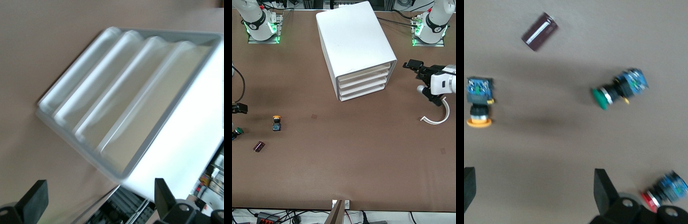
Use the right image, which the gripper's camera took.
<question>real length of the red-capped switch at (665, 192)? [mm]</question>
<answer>78 mm.</answer>
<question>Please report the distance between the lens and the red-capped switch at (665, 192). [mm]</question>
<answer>Approximately 363 mm.</answer>
